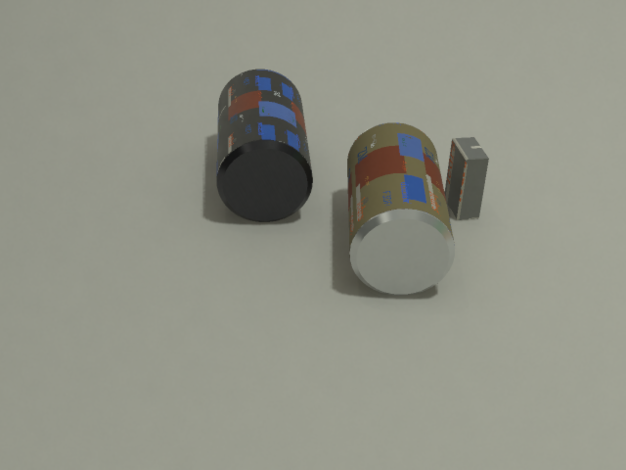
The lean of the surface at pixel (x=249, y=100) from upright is 74 degrees.
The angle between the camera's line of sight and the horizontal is 34 degrees.
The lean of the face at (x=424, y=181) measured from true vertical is 65 degrees.
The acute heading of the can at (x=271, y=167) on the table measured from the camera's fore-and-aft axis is 6 degrees.
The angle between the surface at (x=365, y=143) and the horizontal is 42 degrees.
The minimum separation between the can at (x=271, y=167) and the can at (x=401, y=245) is 24 mm.
